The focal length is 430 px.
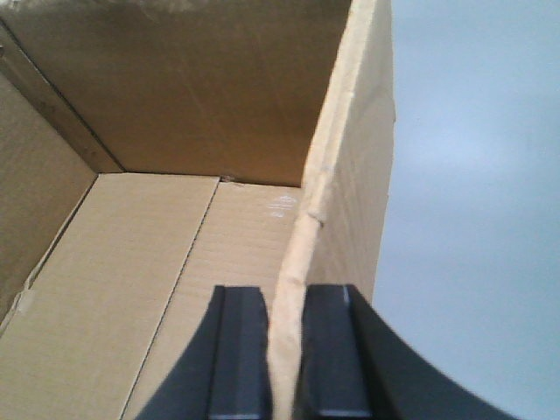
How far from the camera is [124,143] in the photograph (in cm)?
38.4

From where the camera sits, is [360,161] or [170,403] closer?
[170,403]

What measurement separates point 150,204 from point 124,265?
2.47 inches

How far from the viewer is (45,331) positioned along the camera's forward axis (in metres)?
0.342

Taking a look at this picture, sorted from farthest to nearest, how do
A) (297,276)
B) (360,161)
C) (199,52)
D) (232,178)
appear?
(232,178) > (199,52) > (360,161) > (297,276)

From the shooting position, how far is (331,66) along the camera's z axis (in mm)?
256

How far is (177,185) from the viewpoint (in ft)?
1.317

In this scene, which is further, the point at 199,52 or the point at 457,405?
the point at 199,52

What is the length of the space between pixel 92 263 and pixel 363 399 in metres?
0.346

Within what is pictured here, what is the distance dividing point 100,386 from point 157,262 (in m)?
0.096

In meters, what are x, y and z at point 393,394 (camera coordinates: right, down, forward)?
(0.017, 0.030, 0.066)

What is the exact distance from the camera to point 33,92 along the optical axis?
35.6 cm

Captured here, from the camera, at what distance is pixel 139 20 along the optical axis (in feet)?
0.885

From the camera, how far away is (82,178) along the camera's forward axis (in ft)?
1.375

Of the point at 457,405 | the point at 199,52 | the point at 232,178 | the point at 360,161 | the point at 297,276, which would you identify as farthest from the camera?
the point at 232,178

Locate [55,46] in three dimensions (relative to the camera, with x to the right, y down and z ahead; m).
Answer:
(-0.159, -0.106, 0.311)

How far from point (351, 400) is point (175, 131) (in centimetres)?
30.6

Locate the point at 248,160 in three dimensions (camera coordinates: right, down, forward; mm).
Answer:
(-26, -29, 353)

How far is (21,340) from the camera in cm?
34.3

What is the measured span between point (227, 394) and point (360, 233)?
4.61 inches

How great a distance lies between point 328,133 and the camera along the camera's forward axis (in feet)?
0.404

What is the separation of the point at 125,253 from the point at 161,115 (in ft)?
0.398
